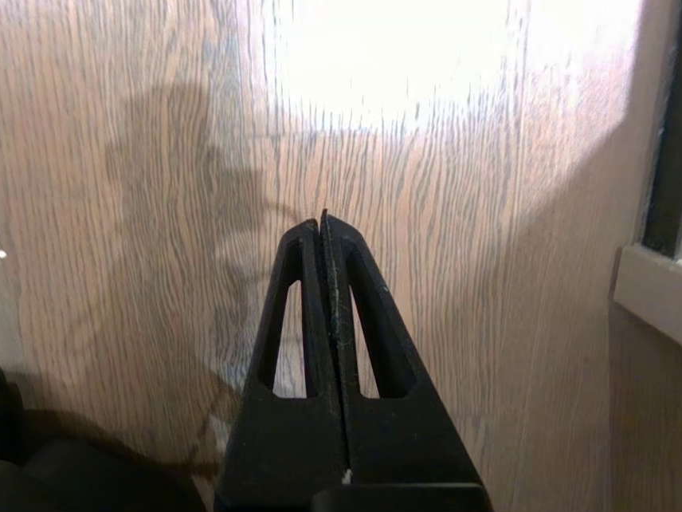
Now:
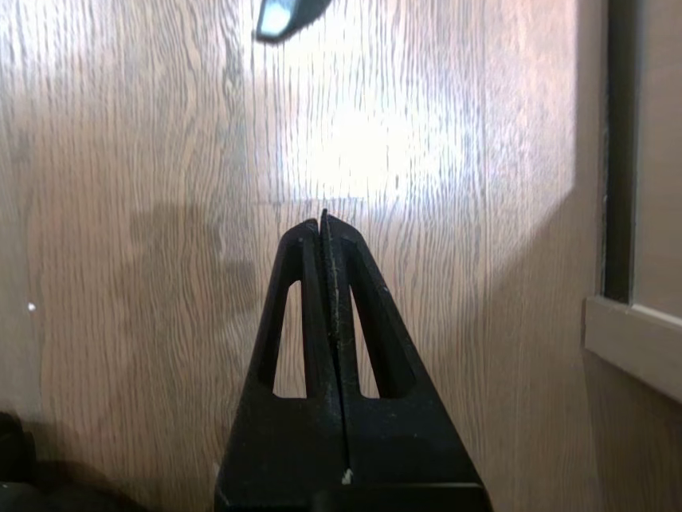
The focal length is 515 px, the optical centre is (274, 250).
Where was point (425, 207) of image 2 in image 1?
[448, 141]
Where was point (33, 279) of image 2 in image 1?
[0, 223]
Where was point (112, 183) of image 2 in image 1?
[82, 112]
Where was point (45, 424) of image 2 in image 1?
[29, 374]
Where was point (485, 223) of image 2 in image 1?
[516, 160]
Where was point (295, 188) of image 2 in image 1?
[297, 118]
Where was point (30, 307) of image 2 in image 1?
[1, 254]
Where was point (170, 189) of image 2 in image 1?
[150, 118]
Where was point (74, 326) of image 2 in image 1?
[51, 274]
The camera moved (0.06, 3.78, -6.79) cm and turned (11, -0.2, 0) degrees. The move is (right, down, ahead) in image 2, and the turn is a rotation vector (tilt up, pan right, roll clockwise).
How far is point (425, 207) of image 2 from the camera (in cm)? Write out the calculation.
Match in image 1: (448, 141)
Lens distortion: small
Without the rotation = (448, 141) rotated by (-11, 0.2, 0) degrees = (446, 241)
Disparity in y = 241 − 207 = 34 px
Pixels from centre = 241 − 250 = -9 px
Depth = (focal length × move down − pixels from centre × move ahead) ÷ disparity = (515 × 3.78 − (-9) × (-6.79)) ÷ 34 = (1946.7 − 61.11) ÷ 34 = 1885.59 ÷ 34 = 55.5 cm
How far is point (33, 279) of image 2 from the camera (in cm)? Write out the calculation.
Match in image 1: (0, 223)
Lens distortion: small
Without the rotation = (0, 223) rotated by (-11, 0.2, 0) degrees = (0, 322)
Disparity in y = 322 − 279 = 43 px
Pixels from centre = 322 − 250 = 72 px
Depth = (focal length × move down − pixels from centre × move ahead) ÷ disparity = (515 × 3.78 − 72 × (-6.79)) ÷ 43 = (1946.7 − (-488.88)) ÷ 43 = 2435.58 ÷ 43 = 56.6 cm
